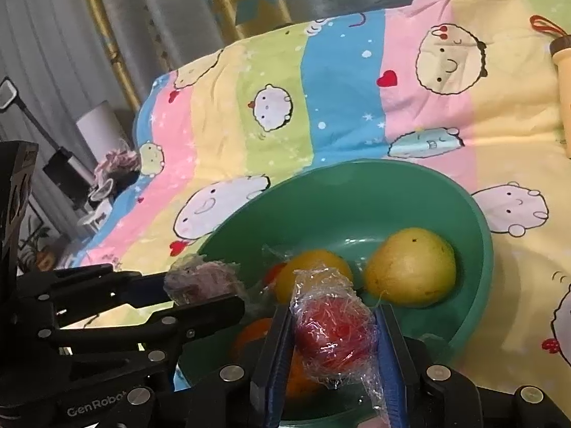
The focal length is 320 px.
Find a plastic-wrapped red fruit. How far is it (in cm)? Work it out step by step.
Pixel: (334, 335)
Opposite edges: (330, 295), (337, 374)
Size in pixels = √((337 − 330)² + (374 − 295)²) = 79 px
True size ≈ 2.9 cm
Distance = focal length × true size ÷ size in pixels = 320 × 2.9 ÷ 79 = 11.7 cm
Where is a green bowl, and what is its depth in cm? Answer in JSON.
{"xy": [342, 208], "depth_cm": 27.2}
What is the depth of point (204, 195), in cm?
48.6
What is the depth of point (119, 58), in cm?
84.3
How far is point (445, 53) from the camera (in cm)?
32.6
